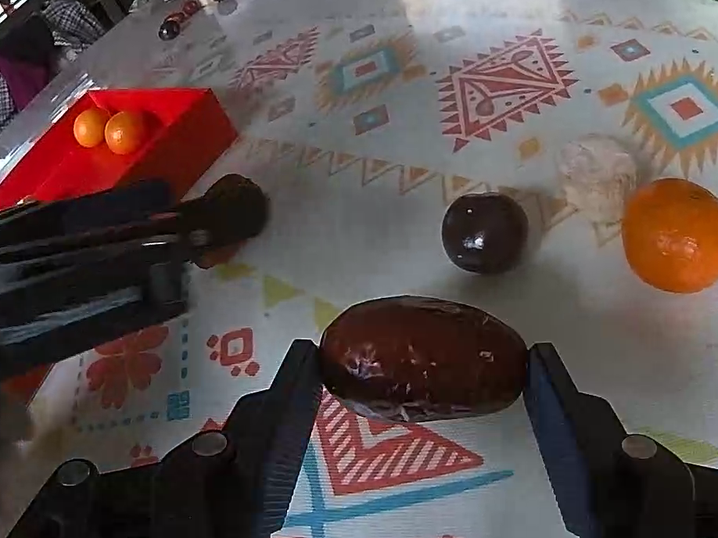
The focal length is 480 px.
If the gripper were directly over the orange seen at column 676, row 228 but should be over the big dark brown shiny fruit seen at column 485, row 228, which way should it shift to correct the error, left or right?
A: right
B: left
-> B
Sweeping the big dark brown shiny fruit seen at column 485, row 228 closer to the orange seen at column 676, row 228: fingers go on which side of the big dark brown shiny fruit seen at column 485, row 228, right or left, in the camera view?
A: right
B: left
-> B
